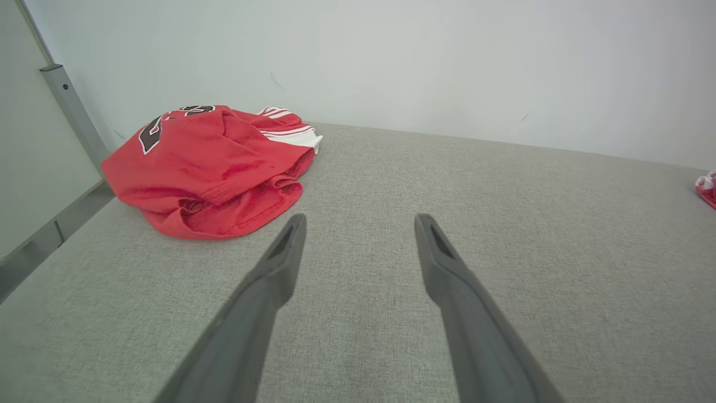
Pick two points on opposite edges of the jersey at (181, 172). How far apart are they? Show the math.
True span ≈ 20.5 cm
Edges: (102, 172), (304, 172)
Span in the image = 304 − 102 = 202 px
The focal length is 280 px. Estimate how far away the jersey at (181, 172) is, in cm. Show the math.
Distance = focal length × true span / span in the image = 280 × 20.5 / 202 = 28.4 cm
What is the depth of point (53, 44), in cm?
56.3
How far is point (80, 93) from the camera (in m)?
0.634
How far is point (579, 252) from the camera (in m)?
0.254
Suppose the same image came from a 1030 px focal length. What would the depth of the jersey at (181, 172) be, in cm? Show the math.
Distance = focal length × true span / span in the image = 1030 × 20.5 / 202 = 104.5 cm
